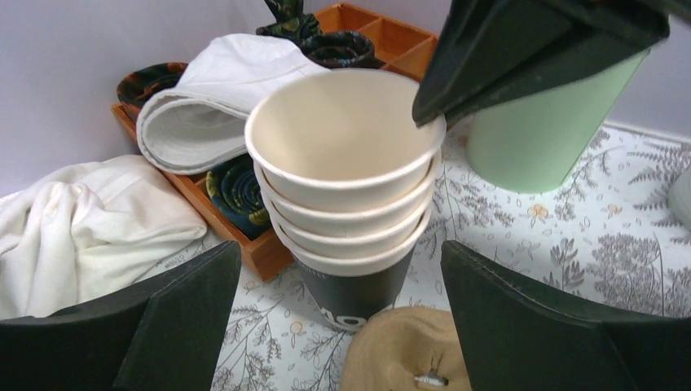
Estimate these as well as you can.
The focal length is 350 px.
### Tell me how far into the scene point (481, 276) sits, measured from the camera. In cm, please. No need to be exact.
About 11 cm from the camera.

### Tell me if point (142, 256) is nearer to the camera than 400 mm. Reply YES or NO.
YES

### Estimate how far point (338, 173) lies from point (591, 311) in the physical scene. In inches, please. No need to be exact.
6 in

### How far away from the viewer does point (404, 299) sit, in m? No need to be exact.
That's 0.27 m.

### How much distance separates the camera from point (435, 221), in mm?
Maybe 317 mm.

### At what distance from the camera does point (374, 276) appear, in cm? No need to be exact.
Depth: 19 cm.

